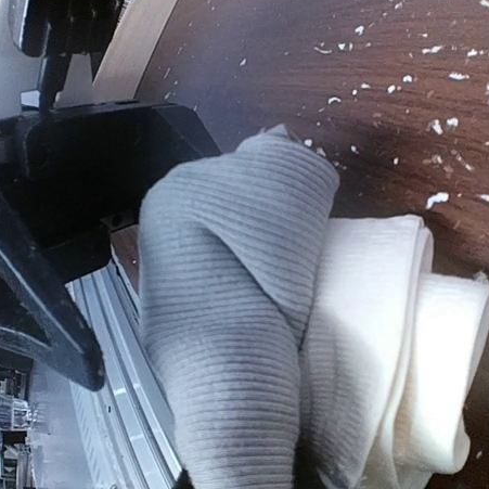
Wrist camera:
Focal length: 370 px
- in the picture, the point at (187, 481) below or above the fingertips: Below.
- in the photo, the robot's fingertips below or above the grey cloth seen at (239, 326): Below.
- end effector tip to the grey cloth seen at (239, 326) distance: 4.6 centimeters.
